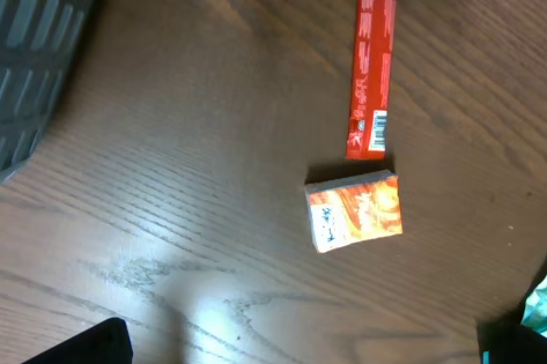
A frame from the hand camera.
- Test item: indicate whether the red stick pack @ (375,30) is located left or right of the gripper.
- right
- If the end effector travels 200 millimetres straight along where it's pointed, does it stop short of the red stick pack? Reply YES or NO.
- YES
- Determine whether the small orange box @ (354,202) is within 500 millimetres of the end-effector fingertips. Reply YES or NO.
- YES
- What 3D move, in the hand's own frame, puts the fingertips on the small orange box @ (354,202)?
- right by 37 millimetres; down by 53 millimetres; forward by 195 millimetres
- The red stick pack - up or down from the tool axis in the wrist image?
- up
